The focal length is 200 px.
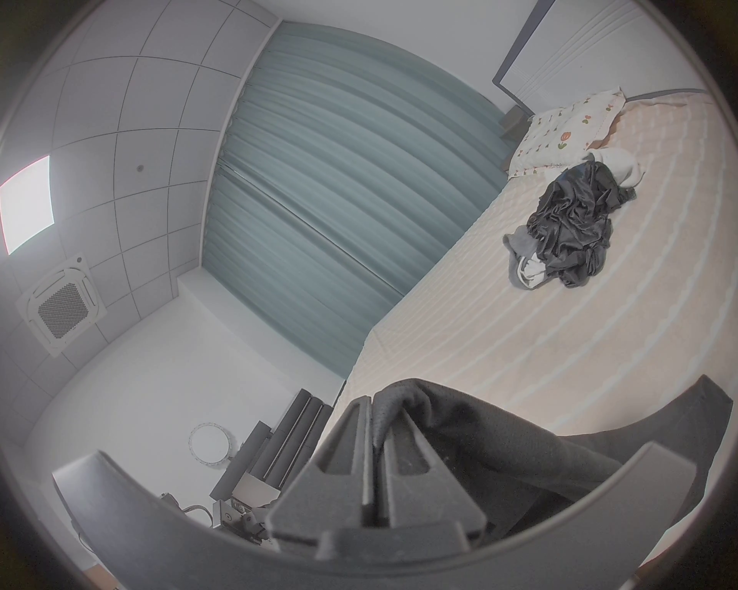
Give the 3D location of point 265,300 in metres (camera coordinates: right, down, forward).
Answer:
(-1.379, 0.065, 2.475)

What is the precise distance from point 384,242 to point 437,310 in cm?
100.6

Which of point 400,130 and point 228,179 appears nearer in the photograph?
point 400,130

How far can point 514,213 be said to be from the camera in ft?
2.259

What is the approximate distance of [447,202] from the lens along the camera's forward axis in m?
1.385

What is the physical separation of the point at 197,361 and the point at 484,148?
382.1 cm

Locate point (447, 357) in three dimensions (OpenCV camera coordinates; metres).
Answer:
(0.237, 0.184, 0.560)

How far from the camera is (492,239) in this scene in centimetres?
75.8

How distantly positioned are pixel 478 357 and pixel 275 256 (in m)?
2.181

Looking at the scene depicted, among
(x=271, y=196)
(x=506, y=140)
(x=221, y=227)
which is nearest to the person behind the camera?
(x=506, y=140)

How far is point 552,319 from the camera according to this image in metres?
0.308

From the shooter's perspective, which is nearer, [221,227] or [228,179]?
[228,179]

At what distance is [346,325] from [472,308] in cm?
178.0

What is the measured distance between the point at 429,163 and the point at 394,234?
0.629 metres

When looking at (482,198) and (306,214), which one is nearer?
(482,198)

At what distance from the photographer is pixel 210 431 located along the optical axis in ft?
5.463

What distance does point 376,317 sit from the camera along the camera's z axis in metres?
2.088

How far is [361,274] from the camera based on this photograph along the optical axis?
6.198 ft

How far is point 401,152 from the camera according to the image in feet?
4.265

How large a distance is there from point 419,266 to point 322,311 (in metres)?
1.214

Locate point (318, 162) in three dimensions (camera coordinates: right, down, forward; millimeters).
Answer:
(-429, -1140, 1487)

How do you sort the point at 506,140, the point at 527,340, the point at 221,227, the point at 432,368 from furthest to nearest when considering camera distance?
the point at 221,227 > the point at 506,140 > the point at 432,368 > the point at 527,340

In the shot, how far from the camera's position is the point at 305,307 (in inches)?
91.08
